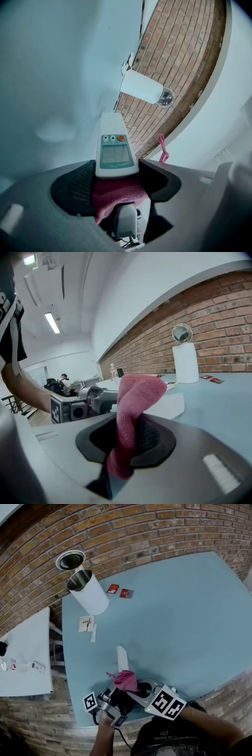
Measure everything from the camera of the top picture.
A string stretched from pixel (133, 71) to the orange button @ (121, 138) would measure 388 mm.
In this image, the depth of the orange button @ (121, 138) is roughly 115 mm.
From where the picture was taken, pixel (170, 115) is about 718 mm away.
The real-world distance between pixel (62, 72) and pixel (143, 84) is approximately 394 mm.
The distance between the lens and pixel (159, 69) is 495 mm.
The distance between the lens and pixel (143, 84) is 359 mm.
